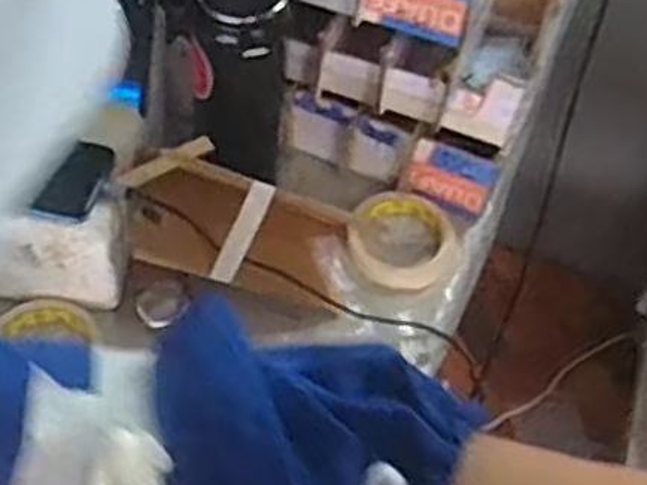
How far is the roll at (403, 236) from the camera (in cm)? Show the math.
Edges: (346, 242), (459, 242)
Real span ≈ 10.2 cm
Span in pixels = 459 − 346 = 113 px
Focal length ≈ 950 px
Depth = focal length × real span / span in pixels = 950 × 10.2 / 113 = 85.8 cm
